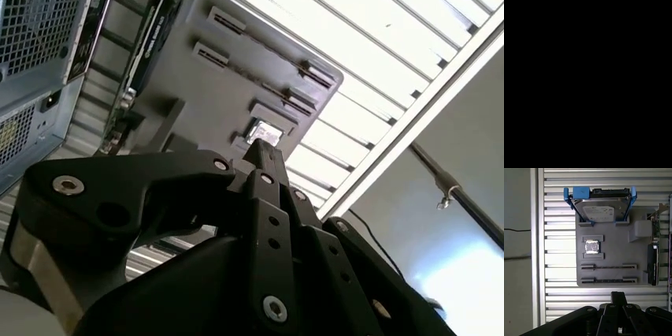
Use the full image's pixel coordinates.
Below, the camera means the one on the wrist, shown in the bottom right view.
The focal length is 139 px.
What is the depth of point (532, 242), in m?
0.38
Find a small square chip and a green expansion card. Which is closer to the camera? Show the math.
Small square chip: pixel (592, 246), depth ~ 35.9 cm
Green expansion card: pixel (654, 256), depth ~ 29.7 cm
Compare the depths: 29.7 < 35.9
Closer to the camera: green expansion card
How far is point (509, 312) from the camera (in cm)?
119.4
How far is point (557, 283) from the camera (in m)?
0.38
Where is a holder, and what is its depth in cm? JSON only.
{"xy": [611, 248], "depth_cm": 37.0}
